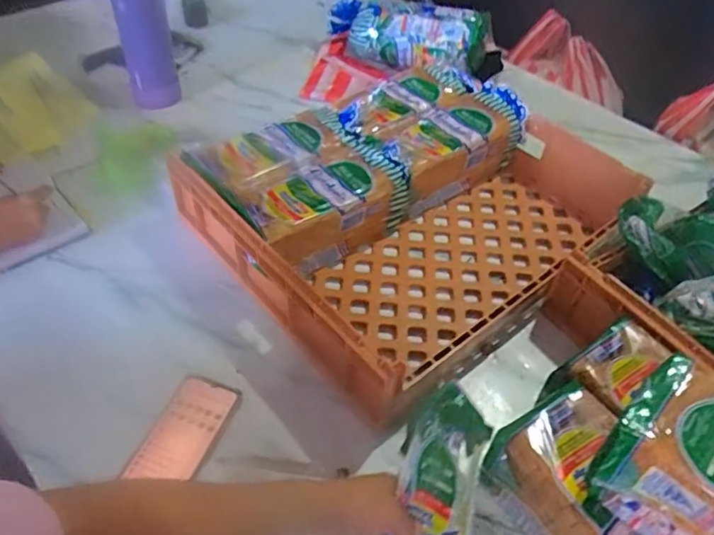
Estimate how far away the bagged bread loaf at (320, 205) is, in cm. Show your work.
Opposite edges: (261, 235), (406, 178)
Real span ~ 23.0 cm
Span in the image = sqrt((406 - 261)**2 + (235 - 178)**2) = 156 px
Focal length ~ 560 px
Distance = focal length * real span / span in the image = 560 * 23.0 / 156 = 82.6 cm
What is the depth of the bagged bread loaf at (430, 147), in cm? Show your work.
Opposite edges: (371, 168), (522, 102)
Real span ~ 27.5 cm
Span in the image = sqrt((522 - 371)**2 + (168 - 102)**2) = 165 px
Distance = focal length * real span / span in the image = 560 * 27.5 / 165 = 93.3 cm
